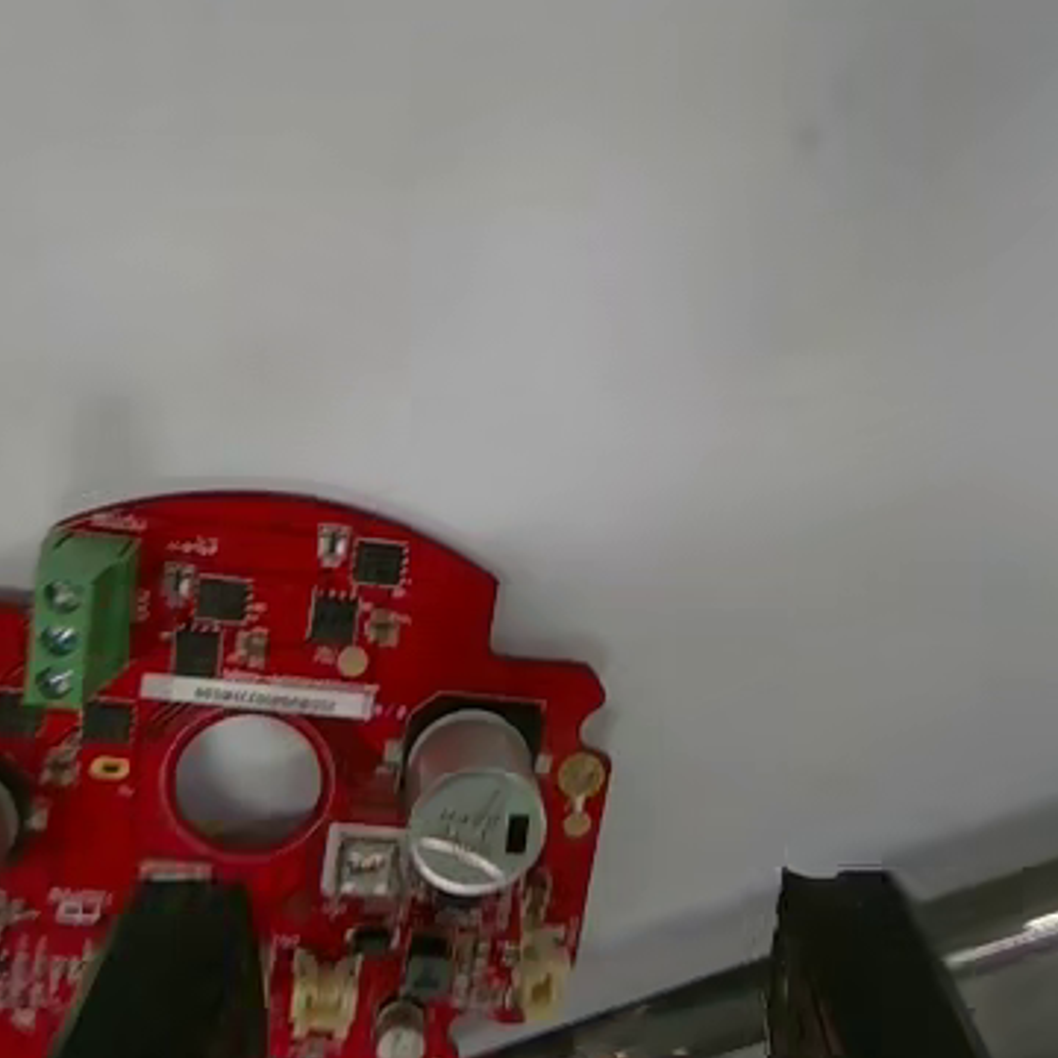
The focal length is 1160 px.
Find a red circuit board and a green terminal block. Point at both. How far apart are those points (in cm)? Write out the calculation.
Red circuit board: pixel (89, 824), depth ~ 13.9 cm
Green terminal block: pixel (83, 603), depth ~ 12.3 cm
Offset across the image ~ 3.1 cm
Depth offset = 13.9 - 12.3 = 1.6 cm
Total distance = sqrt(offset across the image**2 + depth offset**2) = sqrt(3.1**2 + 1.6**2) = 3.5 cm
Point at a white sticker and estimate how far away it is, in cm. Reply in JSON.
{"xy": [213, 695], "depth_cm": 13.8}
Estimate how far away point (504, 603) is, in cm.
14.4
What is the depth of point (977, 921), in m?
0.163
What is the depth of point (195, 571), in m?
0.135
